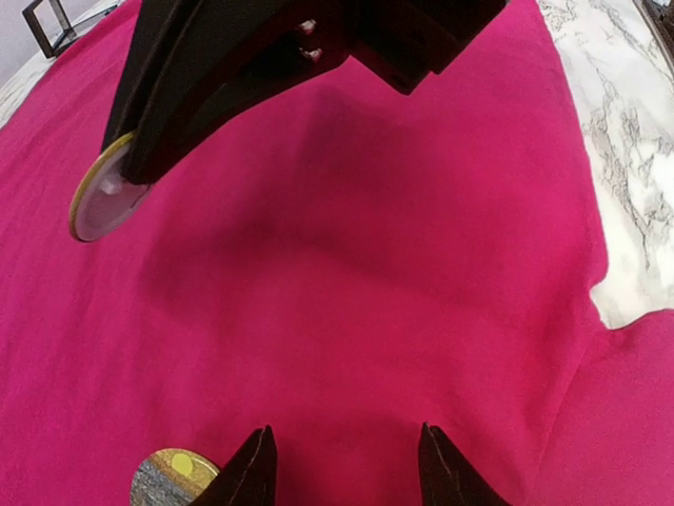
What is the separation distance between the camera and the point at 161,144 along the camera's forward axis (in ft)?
0.261

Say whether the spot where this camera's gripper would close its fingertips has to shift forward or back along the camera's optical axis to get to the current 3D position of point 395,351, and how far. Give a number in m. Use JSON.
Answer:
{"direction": "forward", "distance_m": 0.019}

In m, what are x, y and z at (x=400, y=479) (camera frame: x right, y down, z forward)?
(0.017, 0.067, 0.094)

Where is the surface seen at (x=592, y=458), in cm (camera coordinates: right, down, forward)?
(8.5, 6.7, 8.7)

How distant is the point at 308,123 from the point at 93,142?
13.9cm

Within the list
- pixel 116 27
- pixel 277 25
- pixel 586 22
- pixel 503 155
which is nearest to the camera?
pixel 277 25

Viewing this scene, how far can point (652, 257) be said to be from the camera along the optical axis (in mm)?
120

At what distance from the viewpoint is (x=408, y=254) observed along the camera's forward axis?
127 millimetres

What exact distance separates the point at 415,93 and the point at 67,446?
228 millimetres

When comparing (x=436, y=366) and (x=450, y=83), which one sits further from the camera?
(x=450, y=83)

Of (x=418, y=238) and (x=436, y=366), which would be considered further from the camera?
(x=418, y=238)

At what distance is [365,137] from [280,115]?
45mm

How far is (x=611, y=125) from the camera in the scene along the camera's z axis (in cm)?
15.6

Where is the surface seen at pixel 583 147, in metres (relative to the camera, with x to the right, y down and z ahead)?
(0.124, -0.058, 0.148)

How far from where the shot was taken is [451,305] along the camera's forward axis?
117 mm

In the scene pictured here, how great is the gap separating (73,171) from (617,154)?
31.0 cm

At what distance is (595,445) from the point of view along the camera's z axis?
0.292 ft

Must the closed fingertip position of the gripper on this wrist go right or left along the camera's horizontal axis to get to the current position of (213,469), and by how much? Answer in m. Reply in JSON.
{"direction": "left", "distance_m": 0.043}

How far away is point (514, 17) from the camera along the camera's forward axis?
206 millimetres

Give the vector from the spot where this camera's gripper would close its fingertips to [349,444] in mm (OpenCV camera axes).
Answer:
(1, 3, 6)

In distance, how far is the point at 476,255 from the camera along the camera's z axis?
0.125 meters

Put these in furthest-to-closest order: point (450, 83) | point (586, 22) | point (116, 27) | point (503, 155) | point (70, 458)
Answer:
point (116, 27)
point (586, 22)
point (450, 83)
point (503, 155)
point (70, 458)

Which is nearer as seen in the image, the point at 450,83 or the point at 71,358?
the point at 71,358

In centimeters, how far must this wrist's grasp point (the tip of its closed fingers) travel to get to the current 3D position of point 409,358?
3.4

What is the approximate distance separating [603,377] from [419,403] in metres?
0.070

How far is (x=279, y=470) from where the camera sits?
98 mm

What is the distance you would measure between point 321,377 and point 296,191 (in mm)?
75
